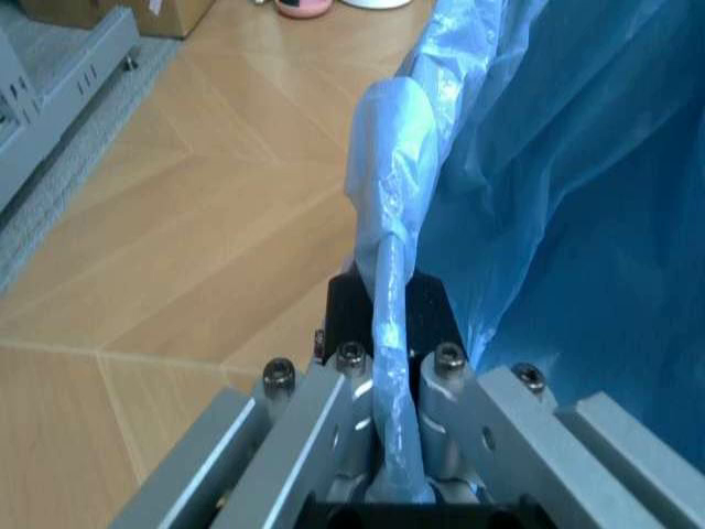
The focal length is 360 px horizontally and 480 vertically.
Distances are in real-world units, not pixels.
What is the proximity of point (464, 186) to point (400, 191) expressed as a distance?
0.331 feet

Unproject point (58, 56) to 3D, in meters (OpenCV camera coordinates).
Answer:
(-0.857, -0.459, 1.033)

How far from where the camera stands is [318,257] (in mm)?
661

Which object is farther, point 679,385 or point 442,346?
point 679,385

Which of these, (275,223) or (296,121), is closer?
(275,223)

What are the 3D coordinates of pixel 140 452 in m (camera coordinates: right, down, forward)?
(-0.283, 0.188, 0.474)

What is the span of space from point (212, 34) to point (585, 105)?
1.235 metres

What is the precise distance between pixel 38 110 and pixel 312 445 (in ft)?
3.121

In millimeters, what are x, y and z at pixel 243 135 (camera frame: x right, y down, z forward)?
(-259, -237, 861)

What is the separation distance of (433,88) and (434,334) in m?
0.064

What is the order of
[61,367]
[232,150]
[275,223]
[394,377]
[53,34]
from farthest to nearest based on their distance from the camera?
[53,34]
[232,150]
[275,223]
[61,367]
[394,377]

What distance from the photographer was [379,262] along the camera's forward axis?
100 millimetres

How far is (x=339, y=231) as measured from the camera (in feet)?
2.280

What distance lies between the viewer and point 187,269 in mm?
637

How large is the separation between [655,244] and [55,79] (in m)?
1.044

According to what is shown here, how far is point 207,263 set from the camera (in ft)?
2.114

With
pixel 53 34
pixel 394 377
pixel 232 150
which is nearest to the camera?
pixel 394 377

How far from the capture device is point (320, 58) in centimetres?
108.1

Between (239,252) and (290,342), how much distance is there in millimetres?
183

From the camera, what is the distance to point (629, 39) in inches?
5.59

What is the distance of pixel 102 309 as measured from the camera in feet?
1.931

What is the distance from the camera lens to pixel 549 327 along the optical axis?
0.221m

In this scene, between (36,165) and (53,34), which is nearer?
(36,165)
